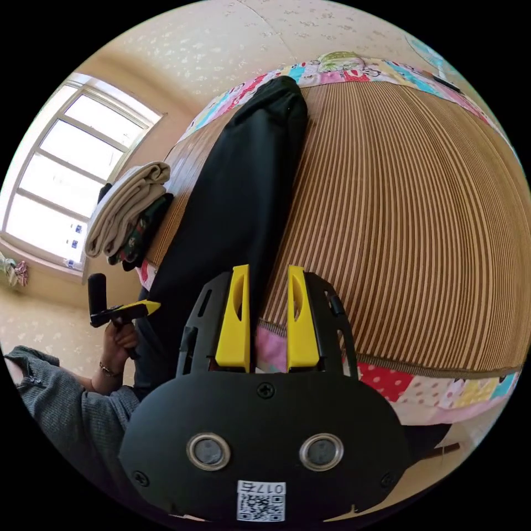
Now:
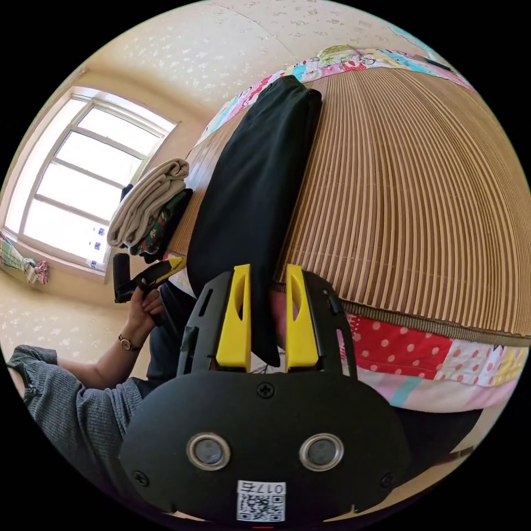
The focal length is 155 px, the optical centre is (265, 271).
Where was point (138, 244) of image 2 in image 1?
[116, 254]
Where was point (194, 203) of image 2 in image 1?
[176, 208]
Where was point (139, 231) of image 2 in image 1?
[117, 240]
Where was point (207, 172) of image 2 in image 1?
[192, 173]
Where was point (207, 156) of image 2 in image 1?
[190, 156]
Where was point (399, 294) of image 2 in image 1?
[374, 343]
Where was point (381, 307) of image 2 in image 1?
[358, 352]
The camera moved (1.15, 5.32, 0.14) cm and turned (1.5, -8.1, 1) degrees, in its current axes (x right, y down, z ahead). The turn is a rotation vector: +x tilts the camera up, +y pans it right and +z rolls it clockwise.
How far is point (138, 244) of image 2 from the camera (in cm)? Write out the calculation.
Same point in image 1: (116, 254)
Lens distortion: too large to triangulate
Depth by eye ≈ 41.7 cm
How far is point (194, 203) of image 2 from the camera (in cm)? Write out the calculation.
Same point in image 1: (176, 208)
Lens distortion: too large to triangulate
Depth by eye ≈ 46.8 cm
